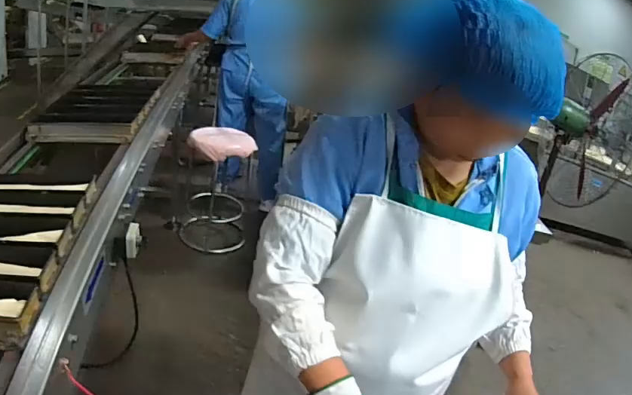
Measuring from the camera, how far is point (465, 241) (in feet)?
2.131

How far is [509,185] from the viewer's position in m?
0.699

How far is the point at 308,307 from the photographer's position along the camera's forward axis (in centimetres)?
61.9

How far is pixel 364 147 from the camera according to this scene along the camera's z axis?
24.93 inches

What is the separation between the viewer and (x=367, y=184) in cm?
63.6

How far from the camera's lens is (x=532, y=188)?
28.30 inches

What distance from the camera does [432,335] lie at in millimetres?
661
